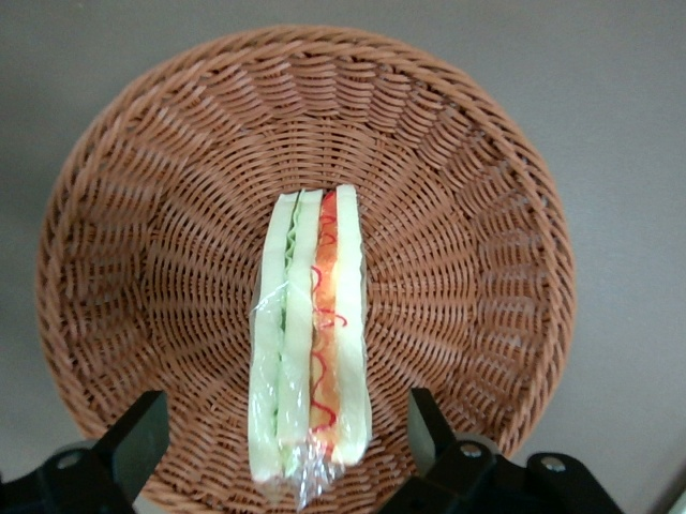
Query: Where along the depth axis is the spot at (x=642, y=87), counting from the camera? Measure in cm. Roughly is fine.
Result: I'd say 27 centimetres.
Query: Give the pixel coordinates of the sandwich.
Result: (x=311, y=343)
Query: Range to the spot at (x=400, y=193)? Measure in cm. Roughly is fine.
Result: The spot at (x=400, y=193) sits about 26 centimetres away.
